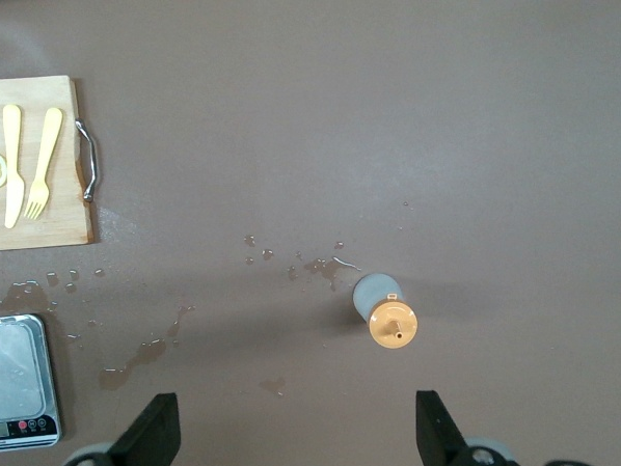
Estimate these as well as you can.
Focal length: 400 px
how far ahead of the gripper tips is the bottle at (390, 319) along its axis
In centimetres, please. 27.2 centimetres
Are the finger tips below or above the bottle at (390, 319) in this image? Below
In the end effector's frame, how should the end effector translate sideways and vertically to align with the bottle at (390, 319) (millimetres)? Right: 85 millimetres and down: 47 millimetres
